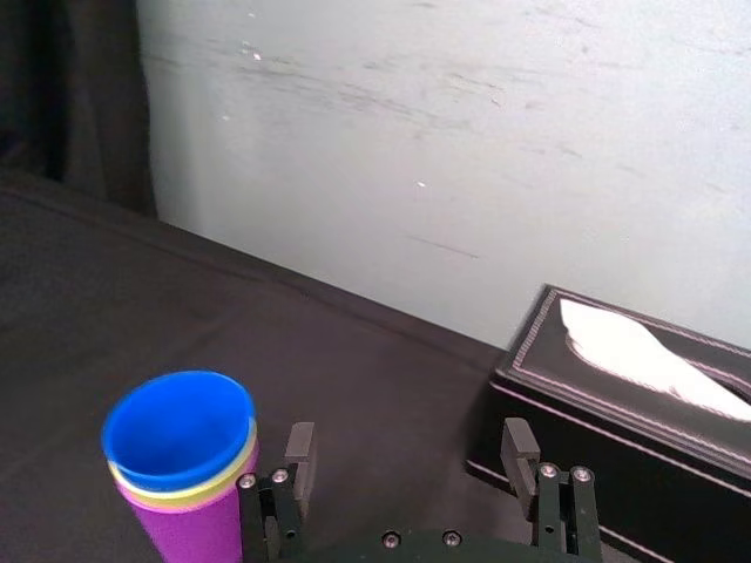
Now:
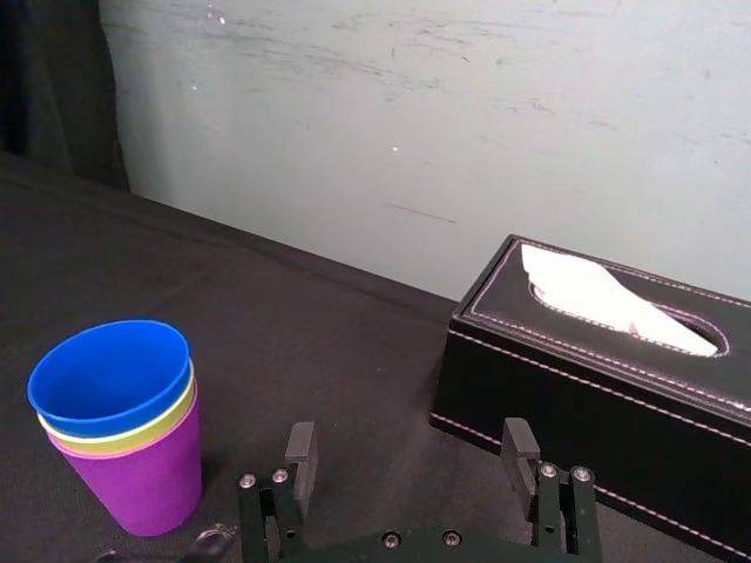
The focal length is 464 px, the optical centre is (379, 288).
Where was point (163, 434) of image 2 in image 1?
[227, 491]
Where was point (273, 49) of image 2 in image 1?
[306, 86]
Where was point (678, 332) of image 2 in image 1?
[720, 395]
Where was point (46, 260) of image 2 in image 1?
[88, 292]
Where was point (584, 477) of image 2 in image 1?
on the gripper
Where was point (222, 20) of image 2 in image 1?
[257, 56]
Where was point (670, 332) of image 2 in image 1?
[711, 395]
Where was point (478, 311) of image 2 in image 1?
[523, 368]
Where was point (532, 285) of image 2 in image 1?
[571, 341]
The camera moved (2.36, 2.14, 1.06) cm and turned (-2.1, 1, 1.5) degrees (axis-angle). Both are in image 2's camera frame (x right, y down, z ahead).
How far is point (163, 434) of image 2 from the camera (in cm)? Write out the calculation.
In image 1: (227, 491)
Lens distortion: small
With the camera's turn undone = (227, 491) rotated by (2.1, -1, -1.5) degrees = (226, 476)
Shift in x = 226 - 163 = 63 px
Pixels from centre = 226 - 379 = -153 px
Depth = (focal length × move right - pixels from centre × move ahead) / shift = (464 × 2.36 - (-153) × 1.06) / 63 = (1095.04 - (-162.18)) / 63 = 1257.22 / 63 = 20.0 cm
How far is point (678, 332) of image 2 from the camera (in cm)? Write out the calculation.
In image 1: (720, 395)
Lens distortion: small
With the camera's turn undone = (720, 395) rotated by (2.1, -1, -1.5) degrees = (708, 367)
Shift in y = 367 - 332 = 35 px
Pixels from centre = 367 - 288 = 79 px
Depth = (focal length × move down - pixels from centre × move ahead) / shift = (464 × 2.14 - 79 × 1.06) / 35 = (992.96 - 83.74) / 35 = 909.22 / 35 = 26.0 cm
